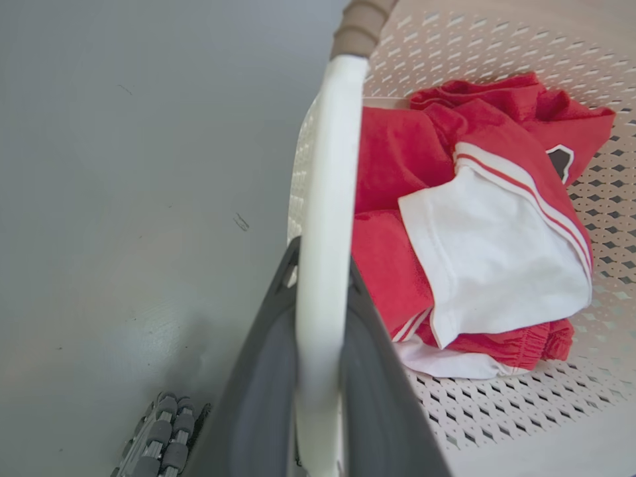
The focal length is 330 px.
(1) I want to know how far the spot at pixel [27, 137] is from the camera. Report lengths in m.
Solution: Depth: 0.316 m.
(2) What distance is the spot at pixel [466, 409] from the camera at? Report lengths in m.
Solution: I'd say 0.191 m.
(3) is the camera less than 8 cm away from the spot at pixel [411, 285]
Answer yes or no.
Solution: no
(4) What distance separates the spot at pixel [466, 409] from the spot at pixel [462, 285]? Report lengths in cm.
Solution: Looks like 7.8 cm.
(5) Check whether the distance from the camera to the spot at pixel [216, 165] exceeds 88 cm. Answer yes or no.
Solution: no
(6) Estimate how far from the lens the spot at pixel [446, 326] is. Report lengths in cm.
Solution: Looks like 18.2 cm.
